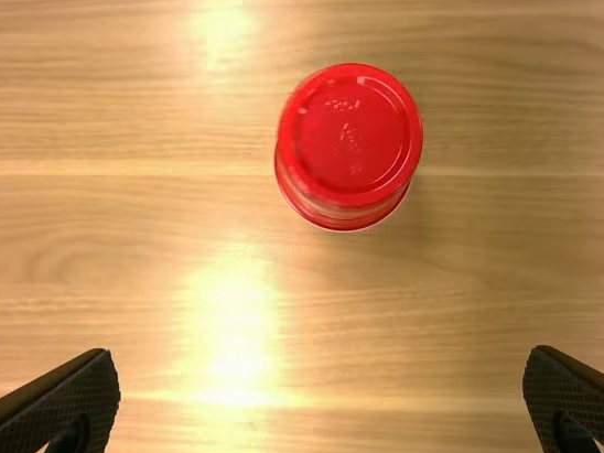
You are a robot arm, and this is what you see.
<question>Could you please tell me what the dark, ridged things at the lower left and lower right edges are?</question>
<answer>The gripper's fingers</answer>
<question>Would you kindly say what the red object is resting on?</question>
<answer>The red object is resting on a wooden surface.</answer>
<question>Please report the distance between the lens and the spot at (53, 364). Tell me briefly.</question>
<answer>The distance between the lens and the spot at (53, 364) is 316 mm.</answer>
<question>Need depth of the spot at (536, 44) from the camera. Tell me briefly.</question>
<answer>Looking through the camera, the spot at (536, 44) is about 278 mm away.</answer>
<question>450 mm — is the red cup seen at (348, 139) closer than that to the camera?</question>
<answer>Yes.</answer>
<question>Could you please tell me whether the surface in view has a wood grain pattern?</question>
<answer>Yes, it does.</answer>
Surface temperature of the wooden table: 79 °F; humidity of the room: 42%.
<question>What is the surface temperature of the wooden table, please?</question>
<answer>The surface temperature of the wooden table is 79 °F.</answer>
